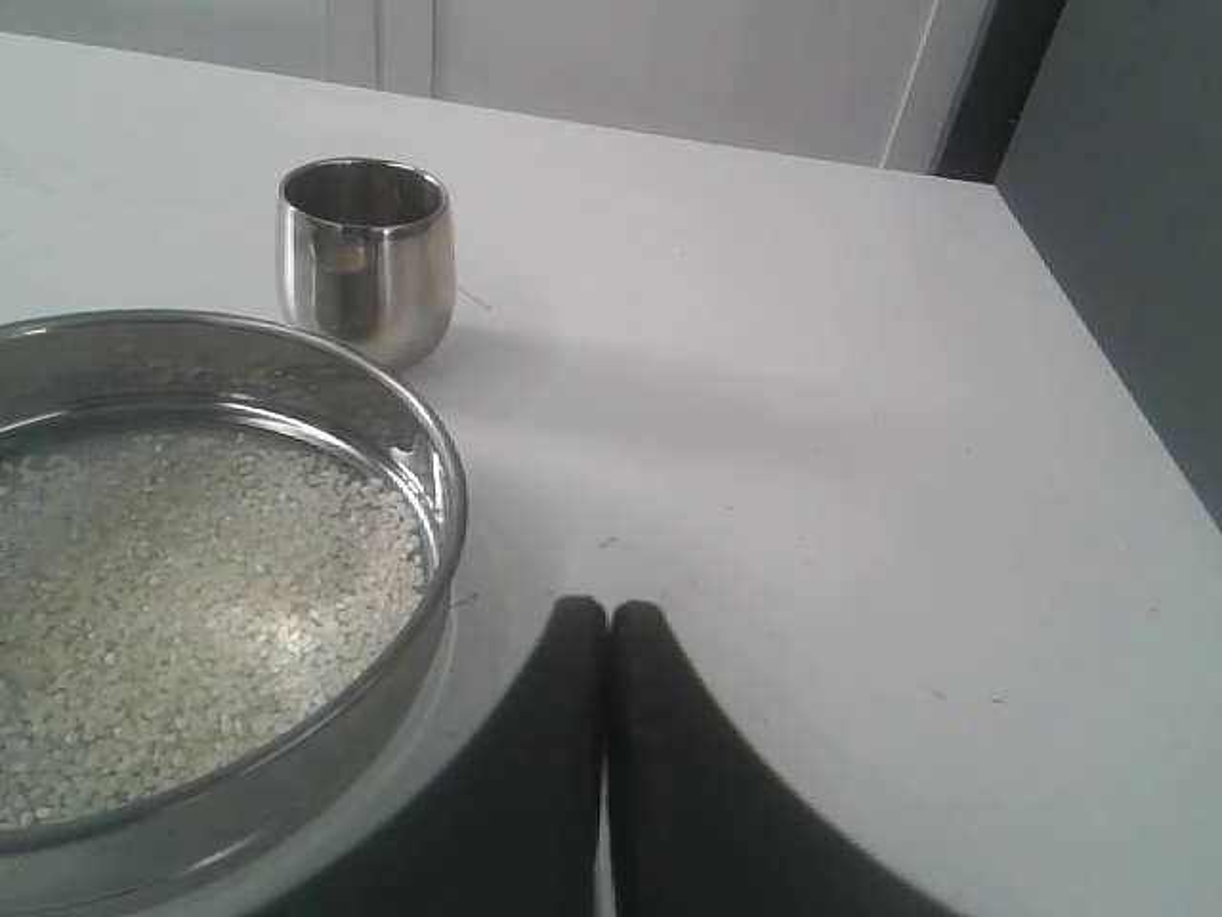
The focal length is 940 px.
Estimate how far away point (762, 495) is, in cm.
39.5
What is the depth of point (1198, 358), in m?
1.038
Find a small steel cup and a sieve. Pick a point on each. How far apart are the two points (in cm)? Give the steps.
Small steel cup: at (371, 253), depth ≈ 37.4 cm
Sieve: at (231, 469), depth ≈ 35.8 cm
Gap across the image ≈ 9.8 cm
Depth gap = 37.4 - 35.8 = 1.6 cm
Total distance = sqrt(gap across the image^2 + depth gap^2) = sqrt(9.8^2 + 1.6^2) = 9.9 cm
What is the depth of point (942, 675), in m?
0.329
